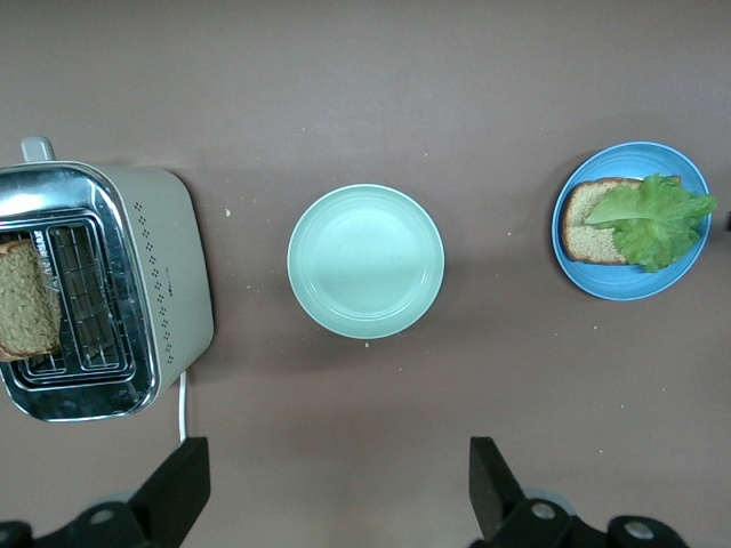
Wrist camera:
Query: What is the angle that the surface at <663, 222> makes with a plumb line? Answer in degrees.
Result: Approx. 85°.
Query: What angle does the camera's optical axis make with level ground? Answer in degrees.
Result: Approx. 79°.
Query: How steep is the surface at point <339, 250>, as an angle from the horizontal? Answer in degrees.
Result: Approx. 2°.
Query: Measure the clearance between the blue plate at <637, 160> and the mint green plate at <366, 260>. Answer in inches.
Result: Approx. 6 in.
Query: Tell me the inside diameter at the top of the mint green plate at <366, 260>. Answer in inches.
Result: Approx. 7 in.
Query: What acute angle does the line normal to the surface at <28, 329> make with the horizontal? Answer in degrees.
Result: Approx. 14°.
